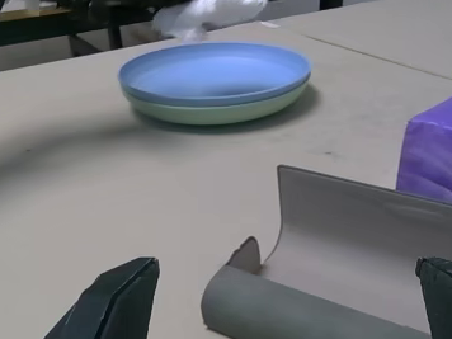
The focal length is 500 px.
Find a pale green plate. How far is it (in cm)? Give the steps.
Location: (193, 116)
Endpoints: (138, 110), (293, 103)
Span in pixels = √((293 - 138)² + (110 - 103)²) = 155 px
True span ≈ 14.4 cm
Depth = focal length × true span / span in pixels = 500 × 14.4 / 155 = 46.5 cm
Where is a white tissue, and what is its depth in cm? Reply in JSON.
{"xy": [226, 1], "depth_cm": 39.9}
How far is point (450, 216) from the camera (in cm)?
23.6
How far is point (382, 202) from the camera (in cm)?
25.0
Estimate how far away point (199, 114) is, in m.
0.432
